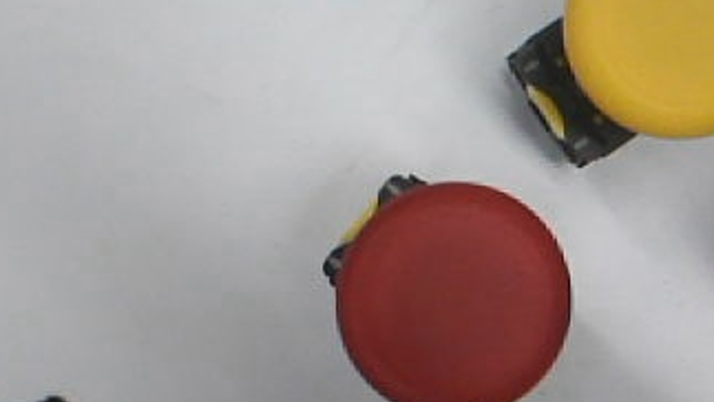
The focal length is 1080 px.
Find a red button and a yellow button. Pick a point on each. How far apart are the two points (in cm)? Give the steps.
Red button: at (452, 286), depth ≈ 17.3 cm
Yellow button: at (677, 20), depth ≈ 17.6 cm
Offset in the image plane ≈ 5.6 cm
Depth offset = 17.6 − 17.3 = 0.3 cm
Straight-line distance = √(offset in the image plane² + depth offset²) = √(5.6² + 0.3²) = 5.6 cm
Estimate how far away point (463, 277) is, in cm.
17.3
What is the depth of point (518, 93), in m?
0.25
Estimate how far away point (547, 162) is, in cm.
25.0
